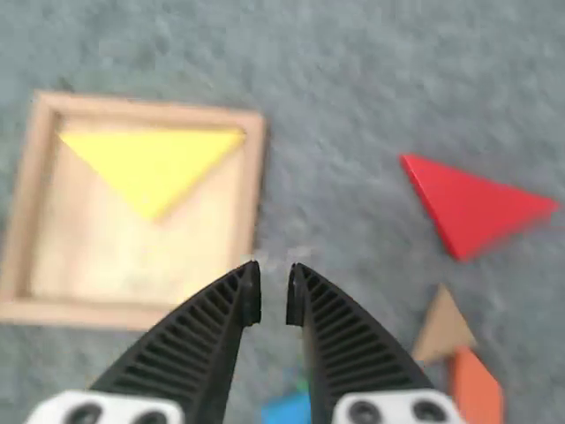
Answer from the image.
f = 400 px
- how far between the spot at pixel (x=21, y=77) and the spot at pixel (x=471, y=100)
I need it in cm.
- 25.7 centimeters
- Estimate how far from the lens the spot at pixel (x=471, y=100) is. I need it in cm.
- 23.7 centimeters
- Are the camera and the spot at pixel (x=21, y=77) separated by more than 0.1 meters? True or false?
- True
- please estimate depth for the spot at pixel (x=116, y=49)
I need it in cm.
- 22.8 centimeters
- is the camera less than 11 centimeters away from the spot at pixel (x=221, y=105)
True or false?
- False
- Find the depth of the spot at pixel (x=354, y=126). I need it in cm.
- 23.1 centimeters
